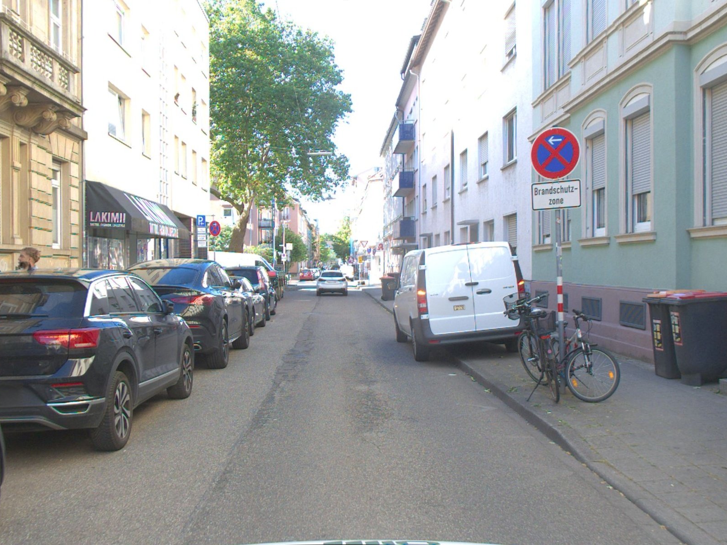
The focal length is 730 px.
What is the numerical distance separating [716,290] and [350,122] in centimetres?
5400

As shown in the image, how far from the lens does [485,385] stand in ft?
33.1

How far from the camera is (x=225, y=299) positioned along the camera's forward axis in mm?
11122

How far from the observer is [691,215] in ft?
33.5

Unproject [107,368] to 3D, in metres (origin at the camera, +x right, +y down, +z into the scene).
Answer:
(-2.10, 0.75, 5.97)

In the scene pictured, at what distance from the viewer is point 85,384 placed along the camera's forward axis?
573 centimetres

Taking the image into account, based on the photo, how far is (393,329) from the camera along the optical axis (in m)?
19.1

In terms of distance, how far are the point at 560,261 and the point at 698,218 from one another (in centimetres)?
621

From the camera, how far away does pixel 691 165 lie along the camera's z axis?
33.6 feet

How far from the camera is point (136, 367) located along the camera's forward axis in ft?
22.2

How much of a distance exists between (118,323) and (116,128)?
57.9 feet

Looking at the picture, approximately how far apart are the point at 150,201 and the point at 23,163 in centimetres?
879

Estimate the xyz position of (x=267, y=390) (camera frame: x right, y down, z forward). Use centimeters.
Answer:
(-122, 142, 923)

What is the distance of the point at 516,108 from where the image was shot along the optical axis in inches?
797

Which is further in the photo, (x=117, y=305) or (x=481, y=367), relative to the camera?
(x=481, y=367)

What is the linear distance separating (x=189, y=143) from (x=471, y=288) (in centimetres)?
2354

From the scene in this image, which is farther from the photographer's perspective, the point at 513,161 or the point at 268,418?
the point at 513,161

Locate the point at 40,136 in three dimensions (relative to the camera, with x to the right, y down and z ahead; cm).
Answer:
(-701, -280, 1571)

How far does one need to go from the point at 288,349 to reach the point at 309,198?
56.8 metres

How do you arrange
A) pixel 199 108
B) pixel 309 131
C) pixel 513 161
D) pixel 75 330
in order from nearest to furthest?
pixel 75 330, pixel 513 161, pixel 199 108, pixel 309 131

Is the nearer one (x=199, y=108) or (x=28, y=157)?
(x=28, y=157)

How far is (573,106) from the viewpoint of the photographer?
14.3 metres

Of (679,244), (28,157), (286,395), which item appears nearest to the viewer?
(286,395)
